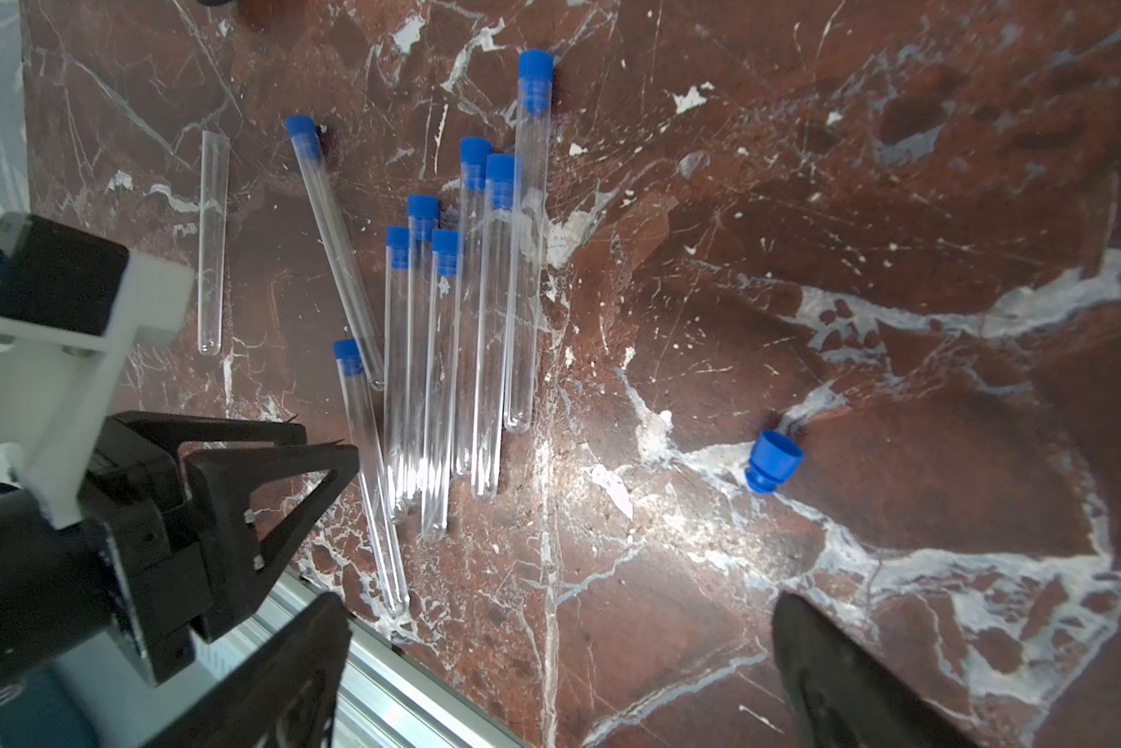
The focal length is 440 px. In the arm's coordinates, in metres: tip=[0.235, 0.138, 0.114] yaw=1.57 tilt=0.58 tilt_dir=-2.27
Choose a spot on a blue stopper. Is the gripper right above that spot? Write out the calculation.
Blue stopper: pixel (775, 461)
Going straight down, the gripper lands at: (669, 463)
Gap right in the picture ≈ 0.041 m
Gap up in the picture ≈ 0.012 m
Picture right, in the arm's axes = (cos(yaw), sin(yaw)) = (cos(1.57), sin(1.57)) = (0.001, 1.000)
Picture up, in the arm's axes = (-sin(yaw), cos(yaw)) = (-1.000, 0.001)
Move = gap right × picture right + gap up × picture up = 0.041 × (0.001, 1.000) + 0.012 × (-1.000, 0.001) = (-0.012, 0.041) m
Target = tip + move = (0.235, 0.138) + (-0.012, 0.041) = (0.223, 0.179) m
Distance to move = √((-0.012)² + 0.041²) = 0.043 m
Lined up (within 0.02 m)? 0.043 ≥ 0.02, so no
